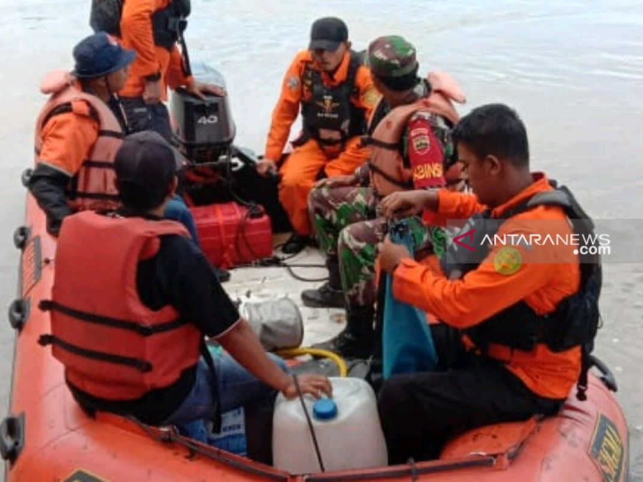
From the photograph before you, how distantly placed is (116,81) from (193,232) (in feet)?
2.45

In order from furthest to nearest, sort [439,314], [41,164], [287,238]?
1. [287,238]
2. [41,164]
3. [439,314]

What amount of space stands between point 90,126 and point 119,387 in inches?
51.9

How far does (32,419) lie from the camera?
2.23 m

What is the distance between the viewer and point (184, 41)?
4.58 m

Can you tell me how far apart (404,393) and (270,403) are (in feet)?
1.22

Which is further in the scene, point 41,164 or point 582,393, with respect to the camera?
point 41,164

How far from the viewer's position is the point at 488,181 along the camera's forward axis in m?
2.01

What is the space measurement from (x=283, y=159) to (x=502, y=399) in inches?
91.6

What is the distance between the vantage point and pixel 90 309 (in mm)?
1932

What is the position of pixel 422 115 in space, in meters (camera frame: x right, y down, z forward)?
(0.33, -0.41, 2.90)

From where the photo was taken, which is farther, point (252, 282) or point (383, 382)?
point (252, 282)

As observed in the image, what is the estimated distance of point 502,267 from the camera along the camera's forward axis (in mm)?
1910

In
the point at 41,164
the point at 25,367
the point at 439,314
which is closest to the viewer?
the point at 439,314

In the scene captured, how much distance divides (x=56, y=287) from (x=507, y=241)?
1.00 m

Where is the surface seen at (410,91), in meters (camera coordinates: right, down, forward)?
(0.30, -0.51, 3.01)

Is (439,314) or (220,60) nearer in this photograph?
(439,314)

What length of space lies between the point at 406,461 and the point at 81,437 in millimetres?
829

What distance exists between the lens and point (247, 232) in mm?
3879

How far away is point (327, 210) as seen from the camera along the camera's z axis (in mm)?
3531

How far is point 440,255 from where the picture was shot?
2.93 m

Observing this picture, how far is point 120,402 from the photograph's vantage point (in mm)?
2061

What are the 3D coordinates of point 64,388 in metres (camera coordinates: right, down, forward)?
(-0.66, 0.38, 2.27)
